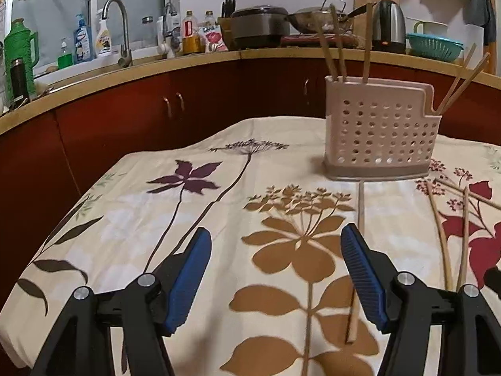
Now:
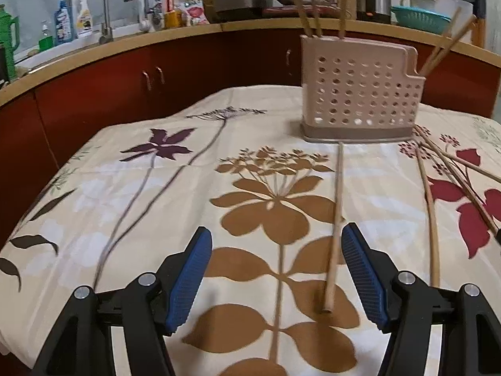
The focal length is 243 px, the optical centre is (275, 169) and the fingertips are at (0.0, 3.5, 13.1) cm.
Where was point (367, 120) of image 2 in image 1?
[386, 159]
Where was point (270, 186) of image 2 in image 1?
[297, 225]
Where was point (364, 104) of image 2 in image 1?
[384, 144]
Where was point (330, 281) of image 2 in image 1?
[354, 315]
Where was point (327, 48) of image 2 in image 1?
[351, 91]
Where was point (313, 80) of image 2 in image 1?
[337, 121]
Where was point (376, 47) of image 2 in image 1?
[396, 89]
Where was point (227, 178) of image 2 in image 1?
[255, 217]
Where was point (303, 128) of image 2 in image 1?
[326, 166]
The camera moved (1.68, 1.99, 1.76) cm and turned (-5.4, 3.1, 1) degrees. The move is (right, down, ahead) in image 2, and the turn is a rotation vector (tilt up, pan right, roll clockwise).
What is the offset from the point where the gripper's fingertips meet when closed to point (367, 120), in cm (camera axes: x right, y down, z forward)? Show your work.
Same point in image 1: (386, 159)
Lens distortion: too large to triangulate
Depth ~ 32.2 cm
Right of the camera ~ 13.0 cm
Down from the camera ~ -6.9 cm
Offset = (right, down, depth) - fingertips = (13.0, -6.9, 32.2) - (0.0, 3.5, 13.1) = (13.0, -10.4, 19.1) cm
Would the fingertips close on that exact spot? no
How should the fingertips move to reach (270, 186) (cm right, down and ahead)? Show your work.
Same point in image 1: (297, 225)
Lens distortion: too large to triangulate
Depth ~ 26.2 cm
Right of the camera = (x - centre x) * depth / focal length = (270 - 275) * 26.2 / 243 = -0.5 cm
Down from the camera = (y - centre y) * depth / focal length = (186 - 169) * 26.2 / 243 = 1.8 cm
Offset = (right, down, depth) - fingertips = (-0.5, 1.8, 26.2) - (0.0, 3.5, 13.1) = (-0.5, -1.7, 13.1) cm
Would the fingertips close on that exact spot? no
